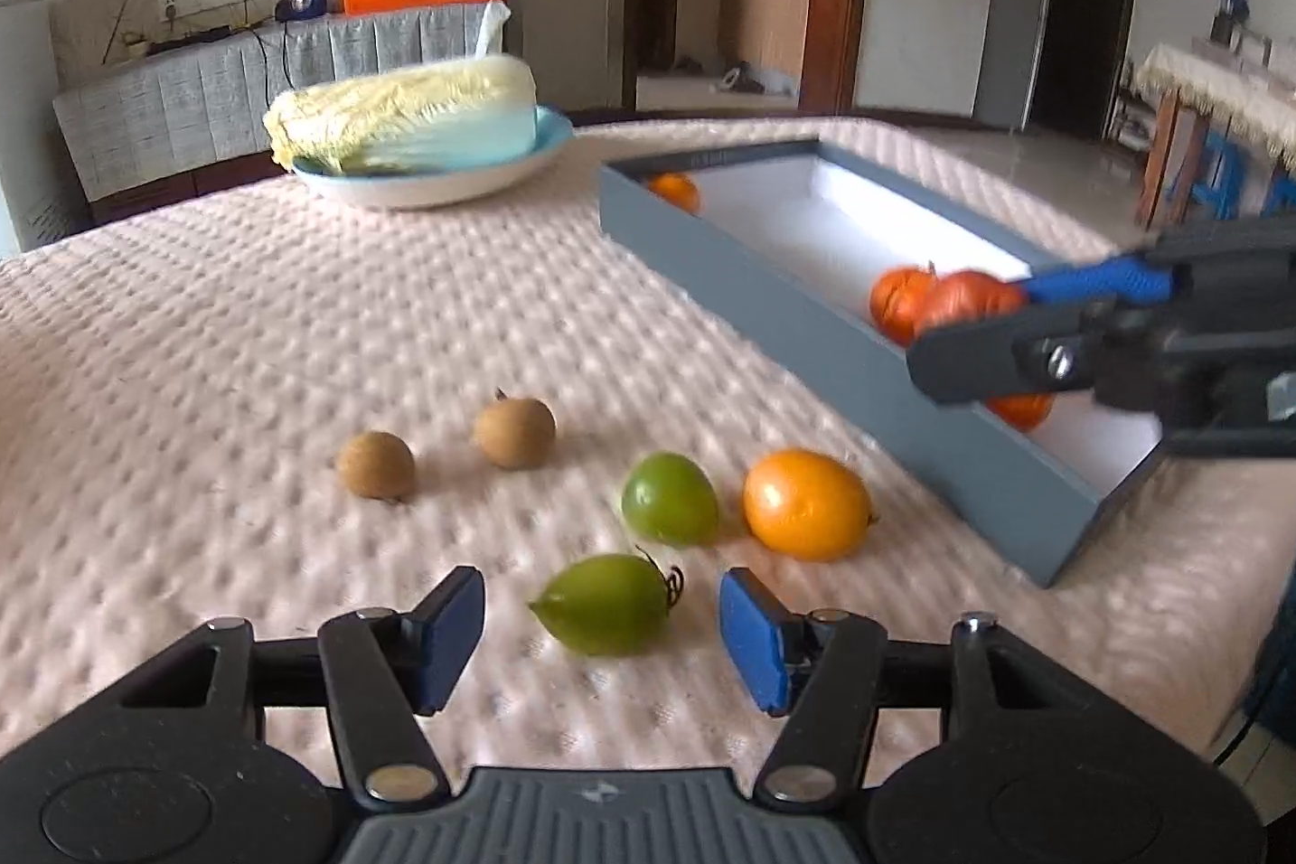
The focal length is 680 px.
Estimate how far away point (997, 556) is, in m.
0.193
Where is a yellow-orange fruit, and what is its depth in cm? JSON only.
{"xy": [804, 505], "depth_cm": 18.3}
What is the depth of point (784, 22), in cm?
267.2
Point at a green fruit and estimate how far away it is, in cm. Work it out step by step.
Location: (605, 603)
Opposite edges: (566, 647), (651, 562)
Size in pixels = sqrt((651 - 566)^2 + (647 - 562)^2) = 120 px
True size: about 3.0 cm
Distance from the camera = focal length * true size / size in pixels = 680 * 3.0 / 120 = 17.0 cm
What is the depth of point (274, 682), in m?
0.083
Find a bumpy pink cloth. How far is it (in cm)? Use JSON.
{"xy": [152, 329], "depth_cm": 29.9}
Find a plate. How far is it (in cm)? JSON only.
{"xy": [533, 160], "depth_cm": 40.7}
